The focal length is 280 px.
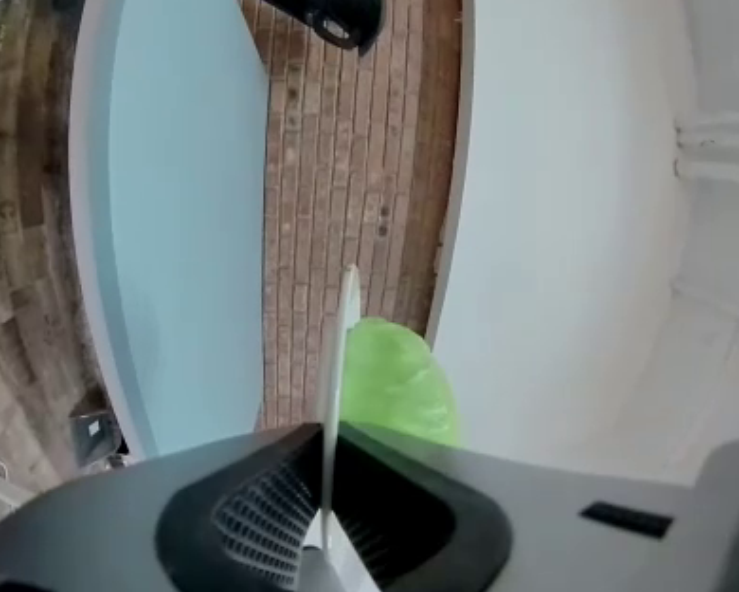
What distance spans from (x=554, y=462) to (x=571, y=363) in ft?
2.985

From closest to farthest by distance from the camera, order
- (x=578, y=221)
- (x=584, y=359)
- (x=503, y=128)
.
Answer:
(x=503, y=128), (x=578, y=221), (x=584, y=359)

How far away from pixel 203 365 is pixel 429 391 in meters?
0.442

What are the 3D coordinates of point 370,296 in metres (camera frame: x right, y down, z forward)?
(0.004, 0.004, 1.109)

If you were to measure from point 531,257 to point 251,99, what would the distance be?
107.1 centimetres

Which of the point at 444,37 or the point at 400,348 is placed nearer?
the point at 400,348

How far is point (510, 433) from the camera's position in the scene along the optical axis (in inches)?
55.81

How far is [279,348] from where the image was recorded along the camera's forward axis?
1.103 m

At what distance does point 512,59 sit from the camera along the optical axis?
2.531 feet

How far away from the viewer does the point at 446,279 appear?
1020mm

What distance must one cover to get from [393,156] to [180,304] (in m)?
0.856

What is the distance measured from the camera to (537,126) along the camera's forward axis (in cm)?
86.9

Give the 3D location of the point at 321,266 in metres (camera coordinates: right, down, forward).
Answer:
(-0.175, -0.108, 1.025)

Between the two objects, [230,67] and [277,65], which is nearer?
[230,67]

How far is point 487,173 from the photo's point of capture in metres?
0.898

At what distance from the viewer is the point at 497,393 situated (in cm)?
126.7

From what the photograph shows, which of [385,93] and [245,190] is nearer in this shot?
[245,190]

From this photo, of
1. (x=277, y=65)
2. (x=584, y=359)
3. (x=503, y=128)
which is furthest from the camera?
(x=584, y=359)

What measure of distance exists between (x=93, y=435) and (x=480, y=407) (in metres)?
1.718

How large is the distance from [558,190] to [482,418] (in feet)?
3.433

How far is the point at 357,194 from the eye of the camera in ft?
3.158

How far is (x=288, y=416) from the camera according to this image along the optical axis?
123.6 centimetres

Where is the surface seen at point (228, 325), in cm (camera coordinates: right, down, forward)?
(-31.2, 6.8, 58.3)
